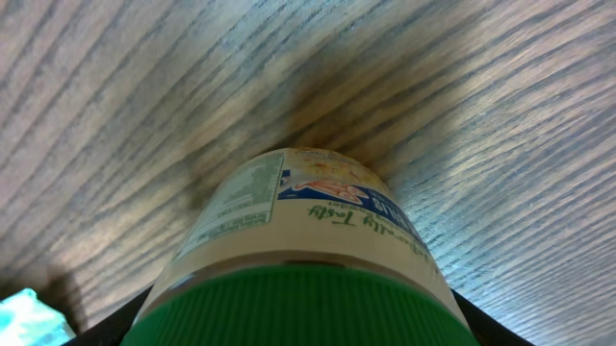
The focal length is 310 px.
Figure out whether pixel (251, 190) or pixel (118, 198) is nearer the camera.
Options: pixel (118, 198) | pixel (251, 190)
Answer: pixel (251, 190)
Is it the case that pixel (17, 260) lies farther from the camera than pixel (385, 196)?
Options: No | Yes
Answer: Yes
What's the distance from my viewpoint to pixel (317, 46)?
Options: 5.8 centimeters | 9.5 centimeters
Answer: 9.5 centimeters
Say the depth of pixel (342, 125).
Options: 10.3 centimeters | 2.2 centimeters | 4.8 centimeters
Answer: 10.3 centimeters
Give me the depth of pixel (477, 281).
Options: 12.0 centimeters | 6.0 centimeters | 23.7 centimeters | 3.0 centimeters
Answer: 12.0 centimeters
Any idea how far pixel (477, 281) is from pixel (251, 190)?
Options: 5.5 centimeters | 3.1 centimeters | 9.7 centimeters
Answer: 9.7 centimeters
